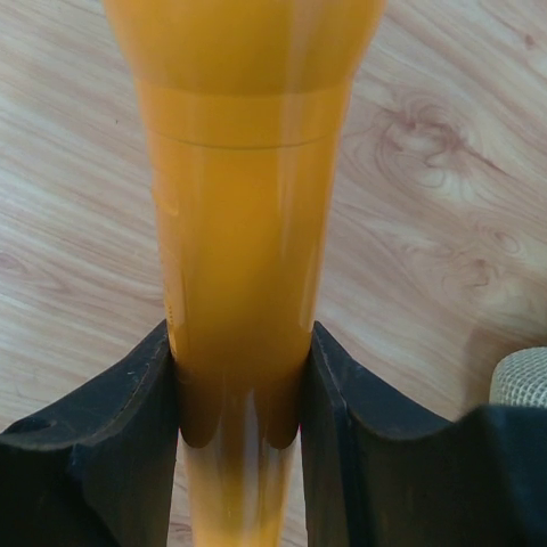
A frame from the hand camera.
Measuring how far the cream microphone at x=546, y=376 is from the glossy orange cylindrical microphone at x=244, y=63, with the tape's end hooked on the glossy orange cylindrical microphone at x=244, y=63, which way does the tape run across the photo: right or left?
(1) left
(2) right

2

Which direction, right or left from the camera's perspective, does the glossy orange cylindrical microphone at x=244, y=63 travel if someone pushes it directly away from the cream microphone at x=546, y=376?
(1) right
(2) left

2

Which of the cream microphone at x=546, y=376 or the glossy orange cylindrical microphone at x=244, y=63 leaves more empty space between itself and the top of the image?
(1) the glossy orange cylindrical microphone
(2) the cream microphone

2

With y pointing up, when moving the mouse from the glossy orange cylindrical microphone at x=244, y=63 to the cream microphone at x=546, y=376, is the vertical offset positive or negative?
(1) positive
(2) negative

2

